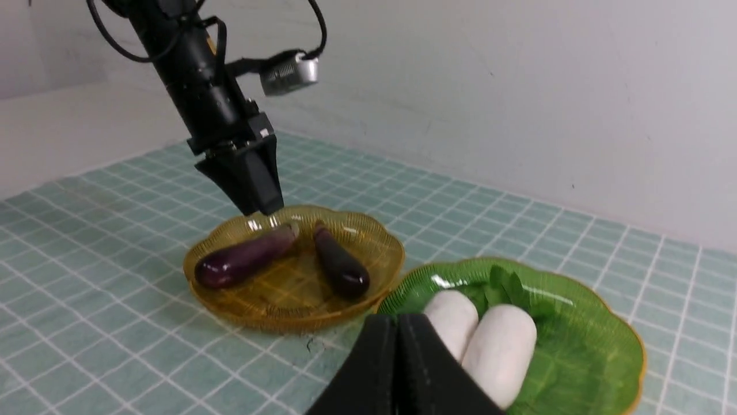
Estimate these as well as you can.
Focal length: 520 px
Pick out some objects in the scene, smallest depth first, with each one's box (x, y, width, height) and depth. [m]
white radish: [462, 304, 75, 106], 0.466 m
white radish: [423, 290, 55, 73], 0.509 m
green plate: [377, 258, 270, 157], 0.536 m
purple eggplant: [313, 221, 57, 79], 0.595 m
brown plate: [183, 206, 222, 127], 0.636 m

